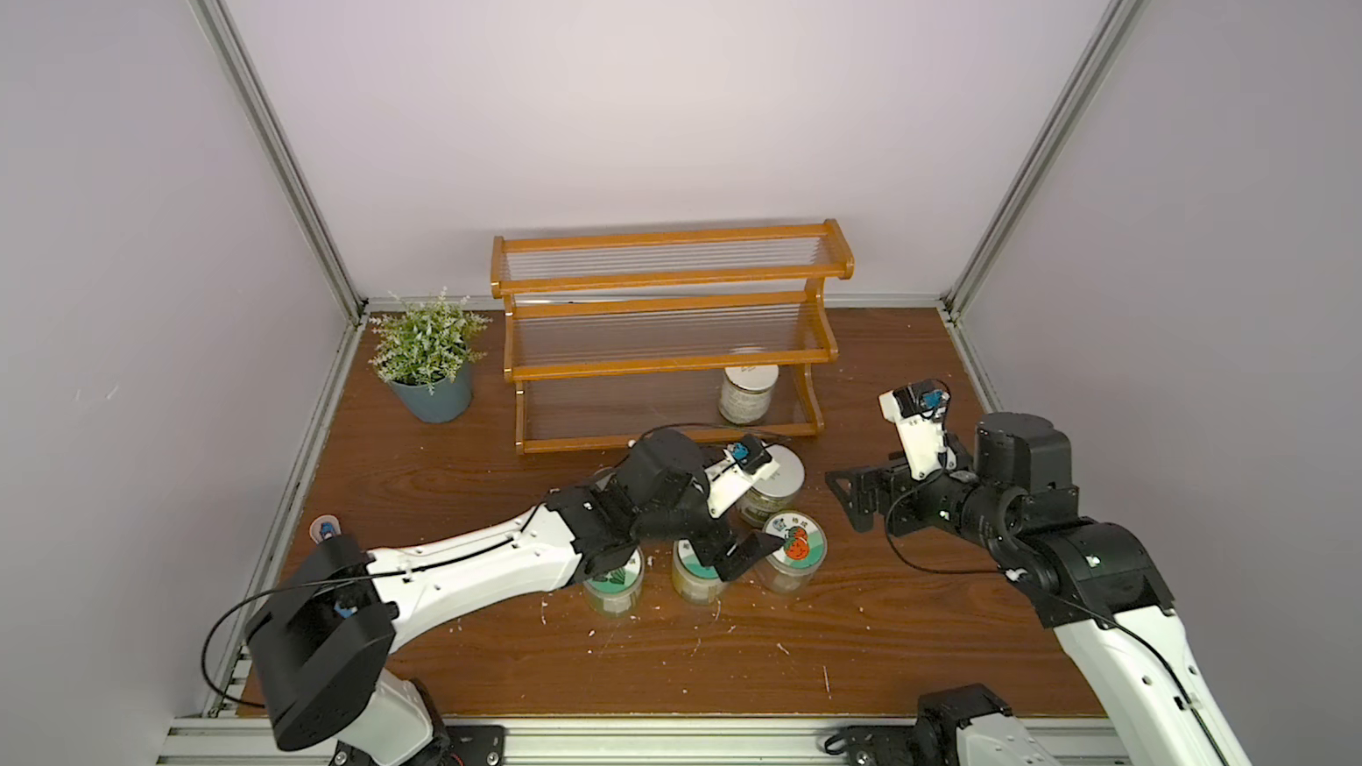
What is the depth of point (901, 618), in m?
0.863
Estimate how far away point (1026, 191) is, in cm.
103.8
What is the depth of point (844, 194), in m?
1.082
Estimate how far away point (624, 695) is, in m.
0.800
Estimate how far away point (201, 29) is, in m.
0.849
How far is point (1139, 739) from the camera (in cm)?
42.6
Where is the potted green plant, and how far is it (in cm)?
(426, 353), 96.5 cm
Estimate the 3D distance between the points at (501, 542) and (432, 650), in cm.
41.5
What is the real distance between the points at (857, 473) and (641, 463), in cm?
21.8
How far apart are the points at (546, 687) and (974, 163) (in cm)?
102.1
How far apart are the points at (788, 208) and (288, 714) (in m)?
0.989
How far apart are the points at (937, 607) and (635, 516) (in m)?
0.522
